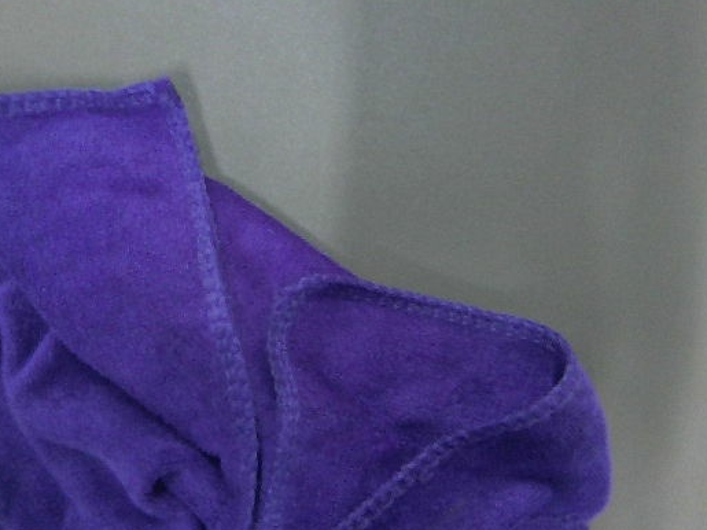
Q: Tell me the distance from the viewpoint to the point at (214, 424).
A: Around 16.9 cm
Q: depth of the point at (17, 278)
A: Around 16.9 cm
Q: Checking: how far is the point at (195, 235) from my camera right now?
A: Around 17.3 cm
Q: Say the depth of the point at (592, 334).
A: Around 19.2 cm
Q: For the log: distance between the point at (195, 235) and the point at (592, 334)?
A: Around 11.9 cm
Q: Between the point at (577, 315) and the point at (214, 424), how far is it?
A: Around 11.0 cm
